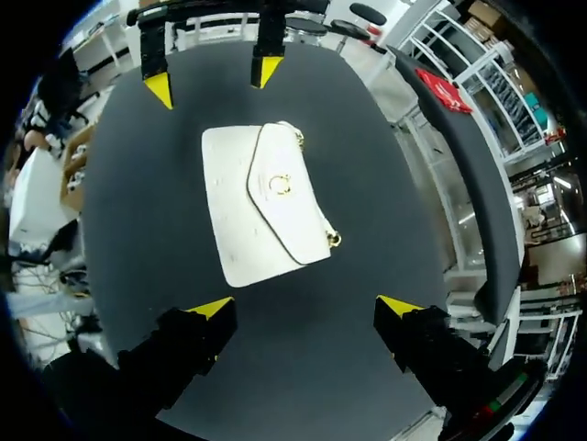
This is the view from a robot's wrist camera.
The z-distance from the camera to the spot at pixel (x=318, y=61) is 39.8 cm.
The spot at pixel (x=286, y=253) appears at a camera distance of 21.5 cm.
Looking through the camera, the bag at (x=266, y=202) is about 21.3 cm away.
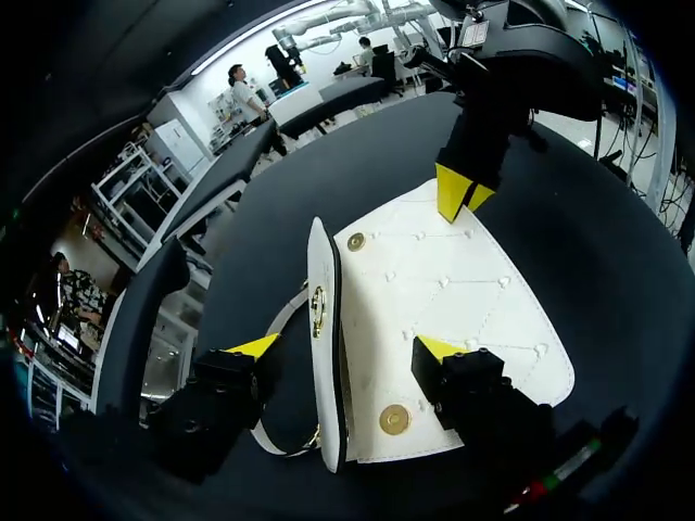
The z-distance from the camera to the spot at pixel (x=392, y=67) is 299.0 cm.
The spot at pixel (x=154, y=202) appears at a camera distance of 277.7 cm.
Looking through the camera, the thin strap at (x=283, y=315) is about 25.2 cm away.
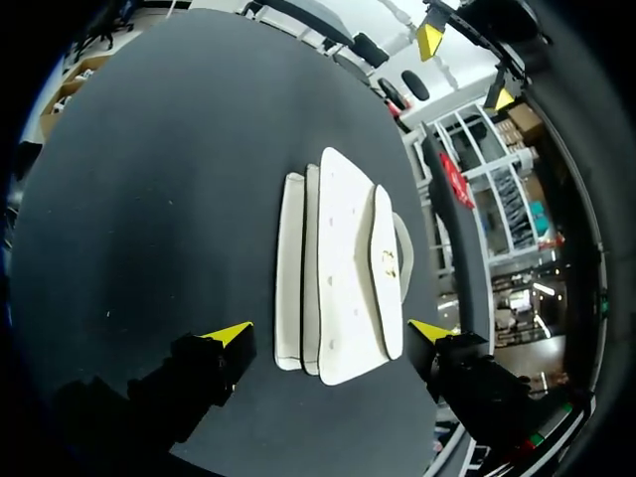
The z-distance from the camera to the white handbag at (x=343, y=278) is 16.1 cm.
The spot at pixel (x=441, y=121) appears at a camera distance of 281.6 cm.
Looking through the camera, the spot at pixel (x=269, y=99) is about 23.2 cm away.
